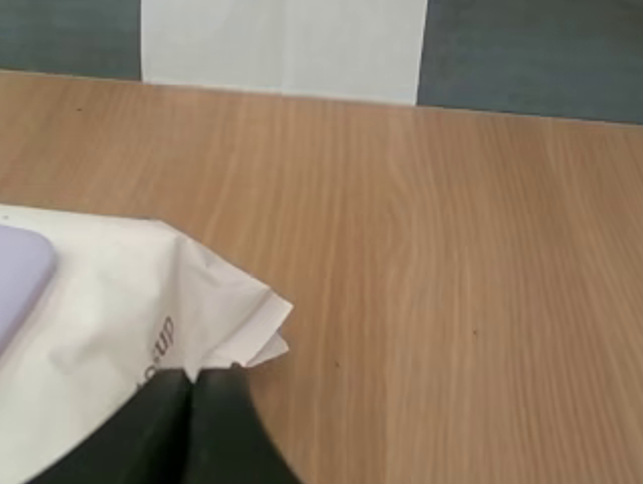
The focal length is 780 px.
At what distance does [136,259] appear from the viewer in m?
0.227

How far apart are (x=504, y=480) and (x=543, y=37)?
0.822ft

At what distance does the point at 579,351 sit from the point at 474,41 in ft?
0.626

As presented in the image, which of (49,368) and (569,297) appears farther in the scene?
(569,297)

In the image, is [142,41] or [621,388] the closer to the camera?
[621,388]

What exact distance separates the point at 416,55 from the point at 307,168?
9.8cm

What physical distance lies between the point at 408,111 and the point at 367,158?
56 millimetres

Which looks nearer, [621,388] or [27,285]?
[27,285]

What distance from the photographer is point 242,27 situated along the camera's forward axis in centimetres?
42.5

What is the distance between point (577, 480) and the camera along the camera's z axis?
0.845 feet

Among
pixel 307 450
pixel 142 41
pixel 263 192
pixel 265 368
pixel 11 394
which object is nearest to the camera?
pixel 11 394

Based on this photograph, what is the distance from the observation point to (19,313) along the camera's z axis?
0.644 feet

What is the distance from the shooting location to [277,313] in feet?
0.819

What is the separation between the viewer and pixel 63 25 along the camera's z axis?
42.8 cm

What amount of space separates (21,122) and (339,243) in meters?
0.185

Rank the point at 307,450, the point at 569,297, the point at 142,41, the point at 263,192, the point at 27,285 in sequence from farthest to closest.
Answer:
the point at 142,41, the point at 263,192, the point at 569,297, the point at 307,450, the point at 27,285

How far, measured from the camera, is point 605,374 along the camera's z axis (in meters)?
0.294

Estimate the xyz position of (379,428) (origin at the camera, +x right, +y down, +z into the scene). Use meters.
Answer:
(0.019, 0.062, 0.268)

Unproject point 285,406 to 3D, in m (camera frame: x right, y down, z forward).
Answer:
(-0.013, 0.056, 0.272)

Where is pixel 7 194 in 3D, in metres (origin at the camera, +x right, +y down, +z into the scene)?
(-0.144, -0.022, 0.351)

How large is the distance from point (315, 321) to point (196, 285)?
7.9 centimetres

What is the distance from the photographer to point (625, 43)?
410mm

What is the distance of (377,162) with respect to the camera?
0.394m
